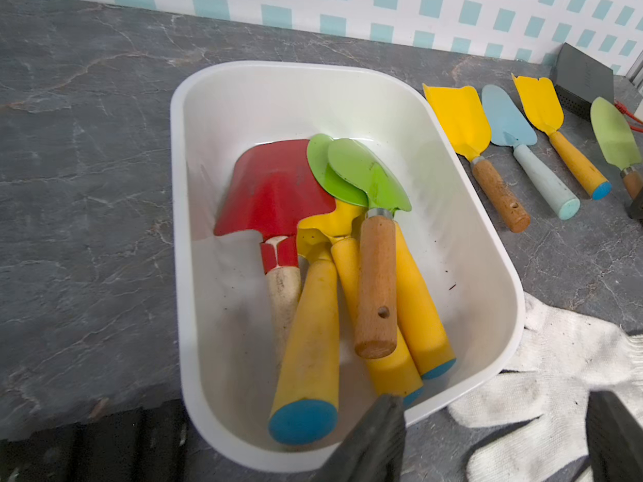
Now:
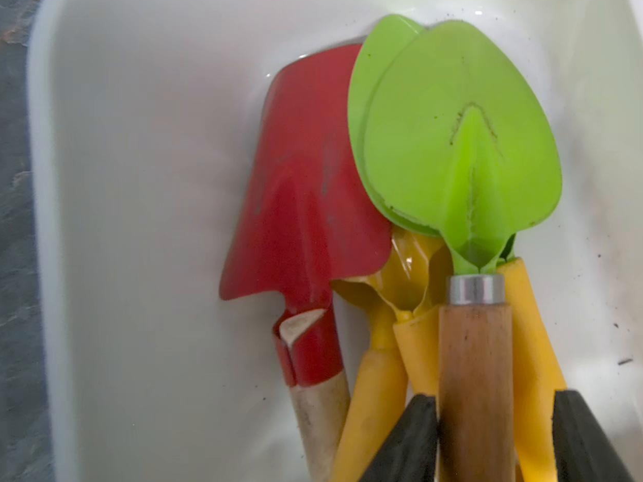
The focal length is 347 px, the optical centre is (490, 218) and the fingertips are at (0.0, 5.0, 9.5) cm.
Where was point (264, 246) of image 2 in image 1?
[253, 209]
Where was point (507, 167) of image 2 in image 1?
[390, 184]
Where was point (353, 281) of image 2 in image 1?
[309, 227]
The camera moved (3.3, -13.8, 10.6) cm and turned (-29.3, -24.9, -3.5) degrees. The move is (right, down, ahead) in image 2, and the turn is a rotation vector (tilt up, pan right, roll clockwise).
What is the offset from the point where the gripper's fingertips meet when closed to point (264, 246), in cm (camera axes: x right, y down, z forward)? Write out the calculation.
Match in image 1: (253, 209)
Lens distortion: small
Corrected for the turn = (253, 209) rotated by (29.3, 24.9, 3.5) degrees = (422, 19)
Shift in y = 19 - 246 = -227 px
Pixels from centre = 19 - 218 = -199 px
Depth = (focal length * move down - pixels from centre * move ahead) / shift = (347 * (-13.8) - (-199) * 10.6) / (-227) = (-4788.6 - (-2109.4)) / (-227) = -2679.2 / (-227) = 11.8 cm
Right of the camera = (x - centre x) * depth / focal length = (264 - 490) * 11.8 / 347 = -7.7 cm
Down from the camera = (y - centre y) * depth / focal length = (246 - 218) * 11.8 / 347 = 1.0 cm
From the fingertips = (right, down, depth) - fingertips = (-7.7, 1.0, 11.8) - (0.0, 5.0, 9.5) = (-7.7, -4.0, 2.3) cm
Would the fingertips close on that exact spot? no
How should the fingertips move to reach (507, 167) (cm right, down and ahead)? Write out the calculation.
Match in image 1: (390, 184)
Lens distortion: small
Corrected for the turn = (390, 184) rotated by (29.3, 24.9, 3.5) degrees = (552, -25)
Shift in y = -25 - 167 = -192 px
Pixels from centre = -25 - 218 = -243 px
Depth = (focal length * move down - pixels from centre * move ahead) / shift = (347 * (-13.8) - (-243) * 10.6) / (-192) = (-4788.6 - (-2575.8)) / (-192) = -2212.8 / (-192) = 11.5 cm
Right of the camera = (x - centre x) * depth / focal length = (507 - 490) * 11.5 / 347 = 0.6 cm
Down from the camera = (y - centre y) * depth / focal length = (167 - 218) * 11.5 / 347 = -1.7 cm
From the fingertips = (right, down, depth) - fingertips = (0.6, -1.7, 11.5) - (0.0, 5.0, 9.5) = (0.6, -6.7, 2.0) cm
Would the fingertips close on that exact spot? no
